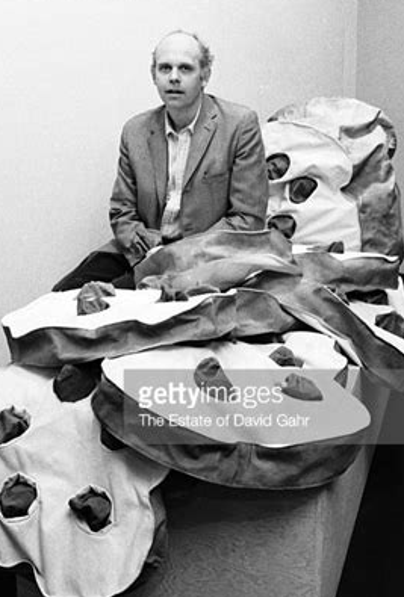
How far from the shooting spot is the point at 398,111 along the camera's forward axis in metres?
4.65

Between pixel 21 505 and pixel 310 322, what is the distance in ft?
2.46

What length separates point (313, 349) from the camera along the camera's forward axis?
6.95 ft

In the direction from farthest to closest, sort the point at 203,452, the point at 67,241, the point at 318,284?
the point at 67,241 > the point at 318,284 > the point at 203,452

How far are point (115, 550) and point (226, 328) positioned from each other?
490 mm

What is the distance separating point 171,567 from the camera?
6.75 feet

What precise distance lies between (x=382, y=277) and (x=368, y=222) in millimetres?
625

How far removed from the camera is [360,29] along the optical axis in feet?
15.5

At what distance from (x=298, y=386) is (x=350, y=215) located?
4.20ft

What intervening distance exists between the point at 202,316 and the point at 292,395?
254 mm

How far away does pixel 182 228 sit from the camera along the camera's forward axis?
2986mm

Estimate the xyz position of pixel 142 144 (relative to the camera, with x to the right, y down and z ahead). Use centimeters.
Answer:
(-18, -47, 296)

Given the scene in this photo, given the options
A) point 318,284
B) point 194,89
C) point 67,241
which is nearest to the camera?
point 318,284

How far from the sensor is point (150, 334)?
2.01 meters

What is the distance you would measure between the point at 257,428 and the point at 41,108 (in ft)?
5.79

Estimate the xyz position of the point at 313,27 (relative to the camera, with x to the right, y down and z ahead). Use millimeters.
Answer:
(519, -1253, 4463)

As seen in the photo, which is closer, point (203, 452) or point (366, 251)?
point (203, 452)

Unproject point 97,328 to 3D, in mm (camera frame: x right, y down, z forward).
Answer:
(-213, 61, 2004)

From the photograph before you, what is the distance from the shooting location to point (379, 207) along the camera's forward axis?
3.18 metres

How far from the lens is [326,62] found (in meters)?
4.59

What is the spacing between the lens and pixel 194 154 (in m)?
2.91

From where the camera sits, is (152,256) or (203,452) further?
(152,256)

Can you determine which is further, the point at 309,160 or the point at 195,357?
the point at 309,160
